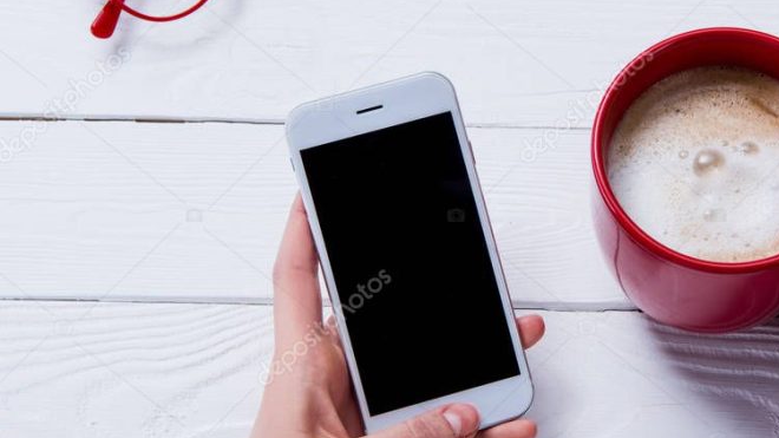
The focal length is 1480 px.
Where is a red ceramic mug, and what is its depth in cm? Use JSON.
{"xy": [746, 280], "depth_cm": 52.5}
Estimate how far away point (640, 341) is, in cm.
62.6
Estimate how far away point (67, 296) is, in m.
0.642
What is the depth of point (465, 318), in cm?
59.8
